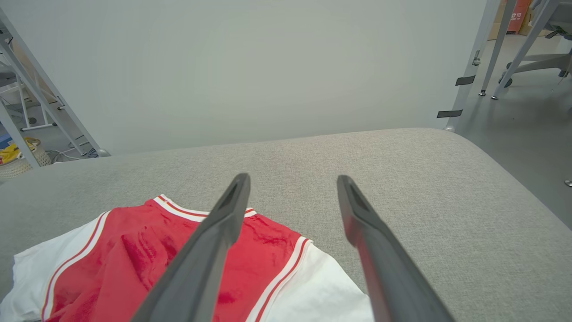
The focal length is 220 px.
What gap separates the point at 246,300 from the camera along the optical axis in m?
0.208

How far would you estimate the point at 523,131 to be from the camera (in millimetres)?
1002

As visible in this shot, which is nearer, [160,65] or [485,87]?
[160,65]

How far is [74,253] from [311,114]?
1.857 ft

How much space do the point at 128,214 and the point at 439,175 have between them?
459mm

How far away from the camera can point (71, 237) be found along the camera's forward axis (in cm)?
29.3

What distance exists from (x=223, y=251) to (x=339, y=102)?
1.949ft

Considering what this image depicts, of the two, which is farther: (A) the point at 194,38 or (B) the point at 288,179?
(A) the point at 194,38

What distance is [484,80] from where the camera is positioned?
53.87 inches

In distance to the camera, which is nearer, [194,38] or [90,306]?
[90,306]

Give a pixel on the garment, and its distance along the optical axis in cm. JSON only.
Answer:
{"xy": [148, 259], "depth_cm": 20.9}

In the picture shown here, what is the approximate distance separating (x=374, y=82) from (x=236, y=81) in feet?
1.203

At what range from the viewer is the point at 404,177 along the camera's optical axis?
324 mm

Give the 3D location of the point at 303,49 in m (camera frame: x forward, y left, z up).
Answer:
(0.532, -0.044, 0.270)

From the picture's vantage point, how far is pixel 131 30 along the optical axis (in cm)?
52.7

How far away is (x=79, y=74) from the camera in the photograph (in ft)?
1.998

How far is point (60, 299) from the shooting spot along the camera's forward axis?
0.211m

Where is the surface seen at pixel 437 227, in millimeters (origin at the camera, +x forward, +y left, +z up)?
(253, -178, -79)
